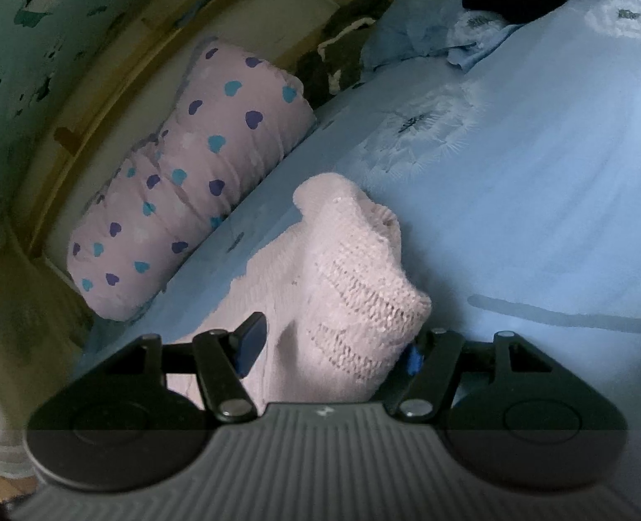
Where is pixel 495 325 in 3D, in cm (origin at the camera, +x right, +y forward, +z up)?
(7.0, 10.7, -2.7)

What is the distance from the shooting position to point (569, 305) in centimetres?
8.6

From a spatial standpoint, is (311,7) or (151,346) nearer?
(151,346)

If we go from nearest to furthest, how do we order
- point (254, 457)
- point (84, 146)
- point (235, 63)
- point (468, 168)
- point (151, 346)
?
point (254, 457)
point (151, 346)
point (468, 168)
point (235, 63)
point (84, 146)

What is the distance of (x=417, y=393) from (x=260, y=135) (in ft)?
2.29

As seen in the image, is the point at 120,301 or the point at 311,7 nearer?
the point at 120,301

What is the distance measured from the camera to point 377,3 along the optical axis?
78.8 cm

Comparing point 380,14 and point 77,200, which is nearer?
point 380,14

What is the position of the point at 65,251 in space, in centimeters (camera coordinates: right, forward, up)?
(-131.1, 118.1, 2.6)

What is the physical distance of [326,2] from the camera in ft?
3.26

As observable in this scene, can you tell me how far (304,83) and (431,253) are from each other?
105.4 centimetres

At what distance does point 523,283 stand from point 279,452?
11.4cm

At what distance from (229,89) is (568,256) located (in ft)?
2.37

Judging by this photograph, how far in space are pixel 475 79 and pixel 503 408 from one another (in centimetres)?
33.4

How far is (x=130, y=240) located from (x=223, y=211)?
263mm

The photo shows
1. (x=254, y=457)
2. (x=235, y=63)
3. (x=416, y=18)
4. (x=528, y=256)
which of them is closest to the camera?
(x=254, y=457)

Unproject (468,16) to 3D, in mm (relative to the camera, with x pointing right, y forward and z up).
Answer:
(218, 307, 358)

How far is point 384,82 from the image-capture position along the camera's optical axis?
0.56 metres

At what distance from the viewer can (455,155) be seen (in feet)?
0.67

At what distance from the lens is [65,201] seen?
3.525 ft

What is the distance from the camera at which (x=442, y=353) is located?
0.263 ft

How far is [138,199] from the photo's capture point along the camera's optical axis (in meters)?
0.67

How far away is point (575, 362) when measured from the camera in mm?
73
